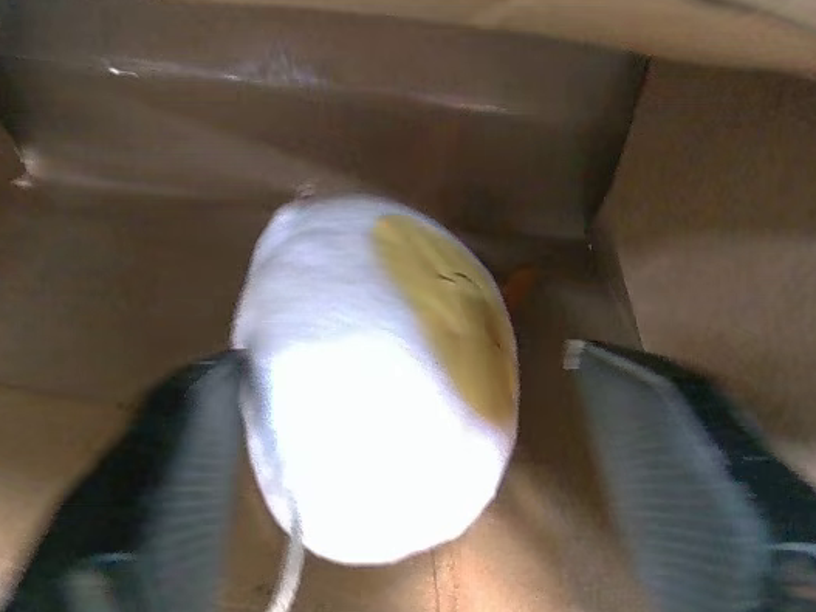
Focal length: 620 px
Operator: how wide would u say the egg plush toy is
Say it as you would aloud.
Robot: five centimetres
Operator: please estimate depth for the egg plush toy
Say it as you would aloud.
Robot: ten centimetres
